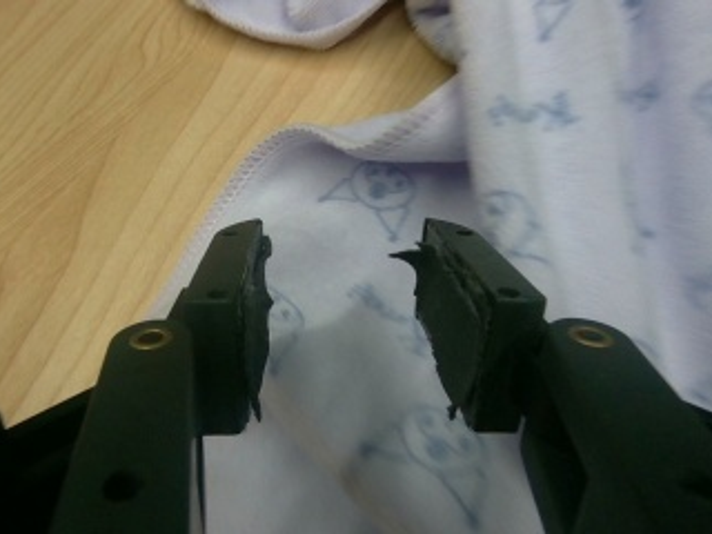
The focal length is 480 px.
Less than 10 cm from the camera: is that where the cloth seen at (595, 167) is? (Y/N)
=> N
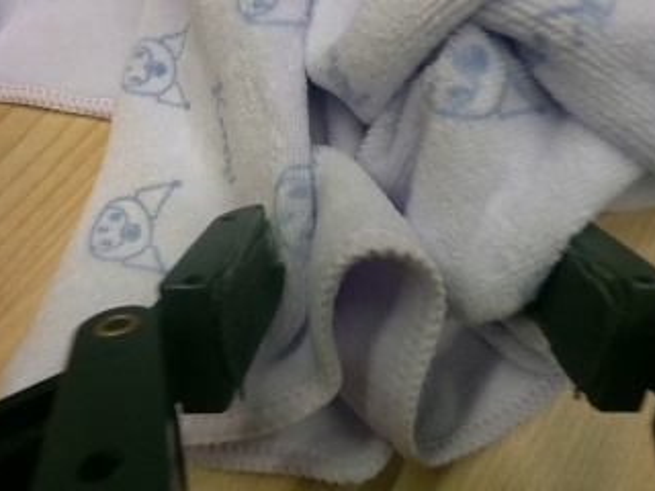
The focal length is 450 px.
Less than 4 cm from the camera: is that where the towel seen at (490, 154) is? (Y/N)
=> N
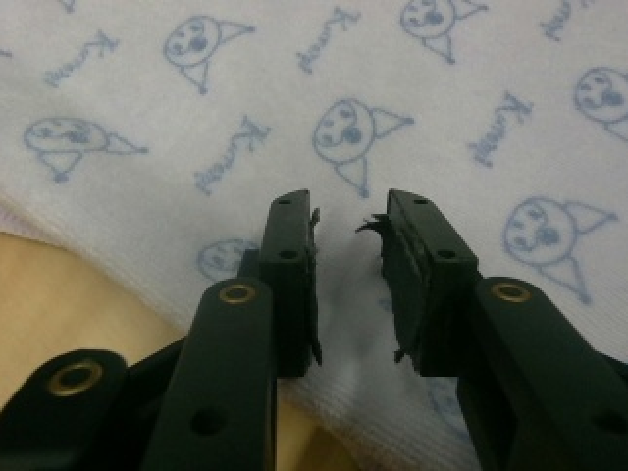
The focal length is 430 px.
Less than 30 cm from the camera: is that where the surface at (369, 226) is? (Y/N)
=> Y
